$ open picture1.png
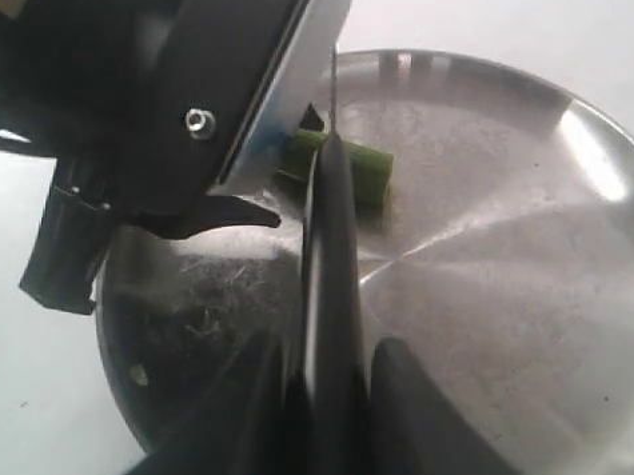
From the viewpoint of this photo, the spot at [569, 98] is 33.2cm away.
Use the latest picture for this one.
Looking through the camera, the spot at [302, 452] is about 9.8cm away.
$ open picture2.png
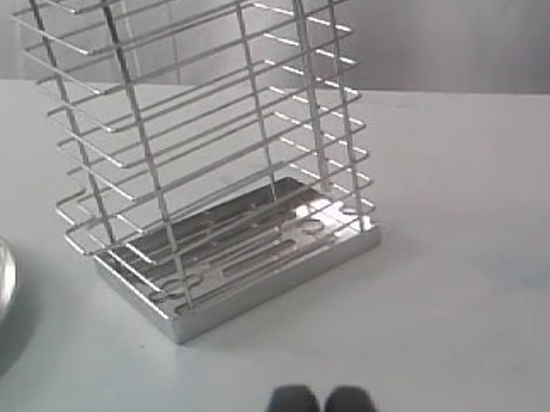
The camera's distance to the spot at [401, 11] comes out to 80.7cm.
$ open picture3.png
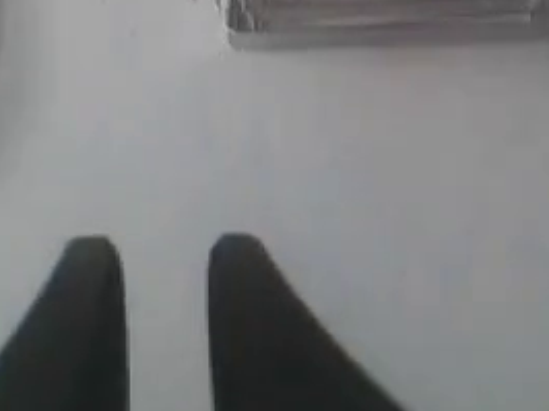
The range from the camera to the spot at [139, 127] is 47.1cm.
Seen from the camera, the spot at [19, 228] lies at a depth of 45.6cm.
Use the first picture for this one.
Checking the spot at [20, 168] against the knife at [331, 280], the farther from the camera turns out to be the spot at [20, 168].
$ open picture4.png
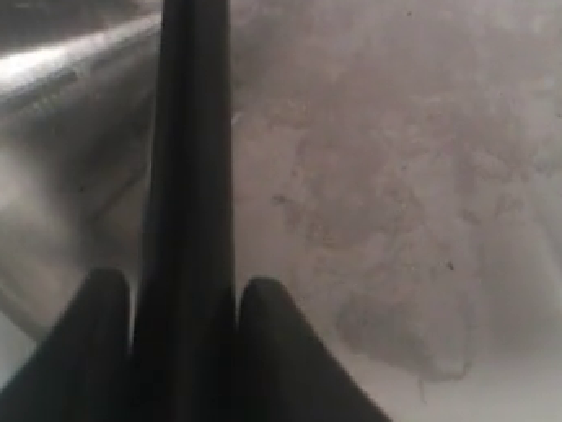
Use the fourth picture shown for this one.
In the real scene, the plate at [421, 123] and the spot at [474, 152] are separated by 1.3cm, point to point.
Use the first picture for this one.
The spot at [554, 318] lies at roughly 27.6cm from the camera.
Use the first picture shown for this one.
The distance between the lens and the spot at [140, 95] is 16.1cm.
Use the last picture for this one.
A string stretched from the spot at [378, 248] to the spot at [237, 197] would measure 3.3cm.
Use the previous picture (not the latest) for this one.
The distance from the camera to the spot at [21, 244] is 45.2cm.
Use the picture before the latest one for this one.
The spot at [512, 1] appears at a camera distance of 47.7cm.
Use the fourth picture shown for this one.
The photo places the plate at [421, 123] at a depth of 18.8cm.
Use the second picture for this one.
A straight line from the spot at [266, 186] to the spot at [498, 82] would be 31.1cm long.
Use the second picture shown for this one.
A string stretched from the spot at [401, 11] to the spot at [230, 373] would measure 48.5cm.
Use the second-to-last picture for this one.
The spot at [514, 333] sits 41.4cm from the camera.
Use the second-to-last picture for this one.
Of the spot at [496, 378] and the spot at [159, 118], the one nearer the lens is the spot at [496, 378].
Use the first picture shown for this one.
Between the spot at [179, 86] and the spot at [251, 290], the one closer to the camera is the spot at [179, 86].
